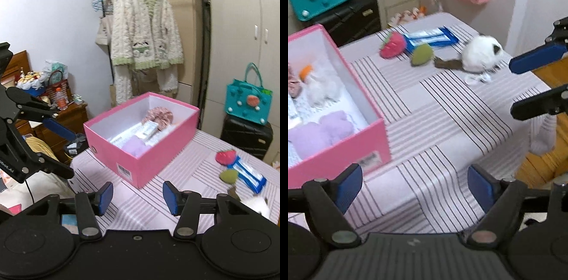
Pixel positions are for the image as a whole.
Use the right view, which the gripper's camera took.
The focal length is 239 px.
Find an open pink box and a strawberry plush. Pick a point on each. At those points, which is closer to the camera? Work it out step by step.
Open pink box: at (333, 152), depth ≈ 26.3 cm
Strawberry plush: at (393, 45), depth ≈ 49.9 cm
Compare the depths: 26.3 < 49.9
Answer: open pink box
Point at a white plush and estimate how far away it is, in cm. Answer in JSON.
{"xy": [482, 53], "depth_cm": 43.7}
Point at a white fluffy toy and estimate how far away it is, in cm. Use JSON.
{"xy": [321, 88], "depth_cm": 41.7}
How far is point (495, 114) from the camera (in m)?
0.415
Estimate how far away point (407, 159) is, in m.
0.368
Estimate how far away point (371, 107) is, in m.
0.306
